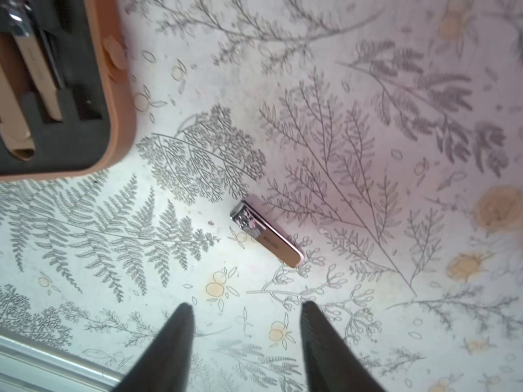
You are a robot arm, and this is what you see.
Question: Is the gripper currently to the right of the brown nail clipper case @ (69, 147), so that it must move left? True or false?
Answer: True

Question: What's the camera's distance to the small clipper @ (244, 214)?
Answer: 132 millimetres

Question: how far do I still have to push forward to be even with the brown nail clipper case
Answer: 55 millimetres

Question: How much should the hand move up or down, in its own frame, to line up with the brown nail clipper case?
Answer: Up 55 millimetres

Question: up or down, tool frame, gripper line to the small clipper @ (244, 214), how far
Answer: Up 18 millimetres

Question: From the jaws, how far left or right is the small clipper @ (244, 214)?
Answer: Left 2 millimetres

